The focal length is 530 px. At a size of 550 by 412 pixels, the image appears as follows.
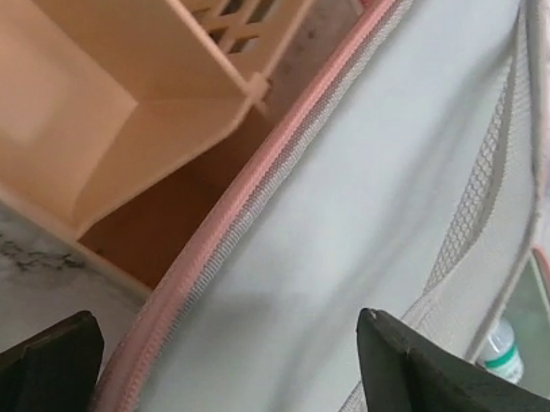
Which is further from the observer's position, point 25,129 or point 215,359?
point 25,129

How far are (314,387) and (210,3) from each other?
0.150 metres

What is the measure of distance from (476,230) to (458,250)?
0.016 m

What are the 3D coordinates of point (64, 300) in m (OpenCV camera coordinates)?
(-0.089, 0.040, 0.217)

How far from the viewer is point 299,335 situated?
0.545ft

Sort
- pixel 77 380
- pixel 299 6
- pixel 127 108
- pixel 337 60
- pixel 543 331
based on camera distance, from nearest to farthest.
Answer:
pixel 77 380, pixel 337 60, pixel 299 6, pixel 127 108, pixel 543 331

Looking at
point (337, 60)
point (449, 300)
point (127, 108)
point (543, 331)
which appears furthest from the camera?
point (543, 331)

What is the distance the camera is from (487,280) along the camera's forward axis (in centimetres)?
28.4

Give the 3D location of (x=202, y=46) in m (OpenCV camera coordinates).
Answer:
(-0.020, -0.044, 0.150)

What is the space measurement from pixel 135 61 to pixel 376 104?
7.9cm

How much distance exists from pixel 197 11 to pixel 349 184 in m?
0.101

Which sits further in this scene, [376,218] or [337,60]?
[376,218]

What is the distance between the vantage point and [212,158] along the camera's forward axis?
0.223 m

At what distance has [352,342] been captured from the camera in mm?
195

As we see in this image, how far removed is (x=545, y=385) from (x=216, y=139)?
1.490 feet

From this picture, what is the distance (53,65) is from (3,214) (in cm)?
6.0

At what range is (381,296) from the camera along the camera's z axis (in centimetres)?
20.1

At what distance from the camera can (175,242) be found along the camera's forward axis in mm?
246

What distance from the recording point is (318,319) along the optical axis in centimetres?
17.2

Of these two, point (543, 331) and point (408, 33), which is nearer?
point (408, 33)

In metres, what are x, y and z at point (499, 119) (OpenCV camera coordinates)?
(0.097, -0.037, 0.236)

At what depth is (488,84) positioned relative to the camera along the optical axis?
0.215 meters

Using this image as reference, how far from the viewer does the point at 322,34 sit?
252 mm
